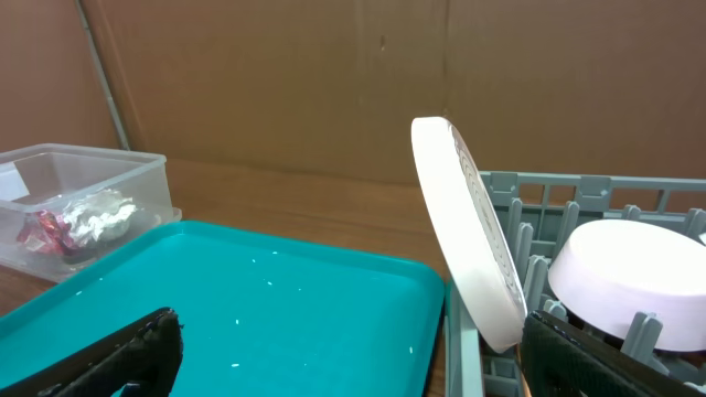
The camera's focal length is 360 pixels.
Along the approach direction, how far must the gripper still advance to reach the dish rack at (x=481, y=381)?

Close to 1.8 in.

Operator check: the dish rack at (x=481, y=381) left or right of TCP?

Right, I think.

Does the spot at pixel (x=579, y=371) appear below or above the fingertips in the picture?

In the picture, the spot at pixel (x=579, y=371) is below the fingertips.

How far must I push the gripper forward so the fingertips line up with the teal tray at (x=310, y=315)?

8.1 in in the pointing direction.

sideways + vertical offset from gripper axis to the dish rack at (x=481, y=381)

The alignment correction needed for the dish rack at (x=481, y=381) in the gripper frame is 2.5 in right and 3.1 in down.

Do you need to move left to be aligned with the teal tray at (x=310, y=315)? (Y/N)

Y

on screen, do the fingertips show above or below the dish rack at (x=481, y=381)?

The fingertips appear above the dish rack at (x=481, y=381) in the frame.

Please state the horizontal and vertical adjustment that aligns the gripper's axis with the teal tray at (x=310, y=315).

It's 1.6 in left and 7.3 in down in the gripper's frame.

